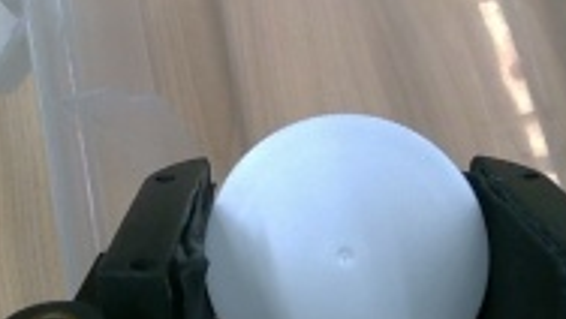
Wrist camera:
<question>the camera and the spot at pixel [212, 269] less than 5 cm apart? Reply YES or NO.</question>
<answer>NO</answer>
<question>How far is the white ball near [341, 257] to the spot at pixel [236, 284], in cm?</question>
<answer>1.4</answer>
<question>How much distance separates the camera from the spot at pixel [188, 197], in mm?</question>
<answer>89</answer>
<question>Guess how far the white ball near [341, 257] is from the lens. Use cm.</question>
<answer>7.9</answer>
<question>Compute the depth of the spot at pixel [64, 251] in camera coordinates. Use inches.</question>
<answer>9.1</answer>
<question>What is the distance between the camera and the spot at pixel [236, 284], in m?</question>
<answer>0.081</answer>
